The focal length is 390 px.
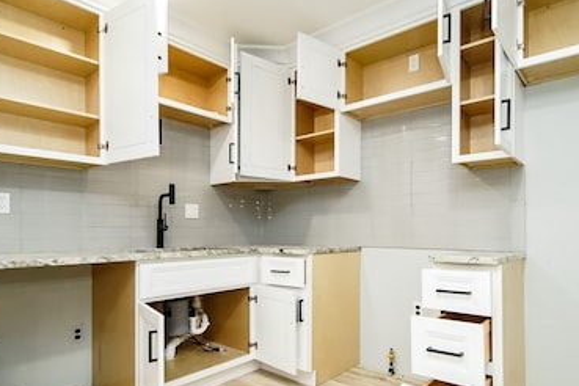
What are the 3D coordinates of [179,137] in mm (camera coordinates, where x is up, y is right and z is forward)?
(378, -773, 2833)

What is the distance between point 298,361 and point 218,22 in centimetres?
232

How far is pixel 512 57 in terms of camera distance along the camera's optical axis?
6.20 feet

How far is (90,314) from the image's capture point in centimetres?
231

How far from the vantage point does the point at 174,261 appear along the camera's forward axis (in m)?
2.08

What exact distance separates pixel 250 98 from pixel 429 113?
1.19 meters

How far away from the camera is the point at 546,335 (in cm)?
192

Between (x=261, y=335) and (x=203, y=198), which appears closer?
(x=261, y=335)

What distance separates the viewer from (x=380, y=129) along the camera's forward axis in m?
2.78

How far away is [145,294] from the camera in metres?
1.94

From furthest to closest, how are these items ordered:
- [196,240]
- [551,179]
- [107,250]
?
1. [196,240]
2. [107,250]
3. [551,179]

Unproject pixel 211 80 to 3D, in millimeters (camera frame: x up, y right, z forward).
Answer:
(805, -569, 2963)

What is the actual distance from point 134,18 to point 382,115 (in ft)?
5.34

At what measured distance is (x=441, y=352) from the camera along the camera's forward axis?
1.56 metres

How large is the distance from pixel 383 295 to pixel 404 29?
1707 mm

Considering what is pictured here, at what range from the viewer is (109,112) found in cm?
219

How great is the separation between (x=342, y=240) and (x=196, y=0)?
1.87m

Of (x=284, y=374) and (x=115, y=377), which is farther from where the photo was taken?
(x=284, y=374)

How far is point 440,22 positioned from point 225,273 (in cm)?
174

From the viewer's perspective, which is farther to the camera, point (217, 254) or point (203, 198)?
point (203, 198)

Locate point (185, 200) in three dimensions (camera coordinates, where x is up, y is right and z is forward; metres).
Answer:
(-0.07, -0.75, 2.86)

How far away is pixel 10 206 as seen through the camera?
2.08m

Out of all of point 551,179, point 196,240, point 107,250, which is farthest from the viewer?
point 196,240
